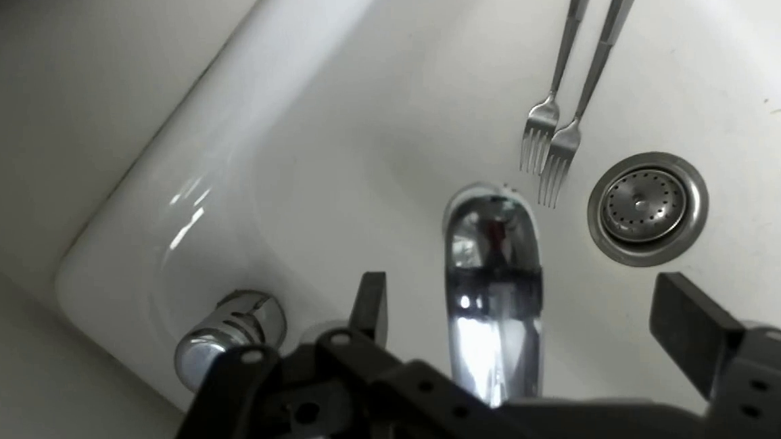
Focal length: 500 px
If a background remover erased everything farther away than the nearer of the chrome sprayer and the drain strainer, would the chrome sprayer survive? Answer: yes
Suppose a camera move to centre the drain strainer is too small. Which side of centre will the drain strainer still be on, left or right? Answer: right
If a box is put right beside the chrome sprayer on its left-hand side in the picture, is it horizontally closer to the drain strainer than the chrome sprayer is? Answer: no
Considering only the chrome sprayer and the drain strainer, is the chrome sprayer in the foreground or the background? Answer: the foreground
